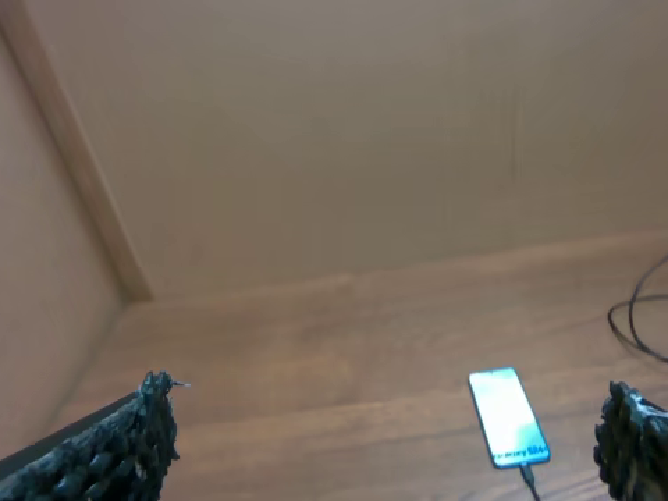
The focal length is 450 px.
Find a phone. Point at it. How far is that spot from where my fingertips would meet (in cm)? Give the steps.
Where the fingertips would meet: pixel (387, 411), depth ≈ 9.5 cm
Phone: pixel (512, 433), depth ≈ 61.8 cm
Forward = object depth − fingertip depth = 61.8 − 9.5 = 52.3 cm
Right of the fingertips ≈ 16.6 cm
Down from the fingertips ≈ 21.6 cm
Distance = √(forward² + right² + down²) = √(52.3² + 16.6² + 21.6²) = 59.0 cm
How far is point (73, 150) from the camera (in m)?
0.855
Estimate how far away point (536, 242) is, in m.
1.032
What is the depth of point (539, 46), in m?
0.828
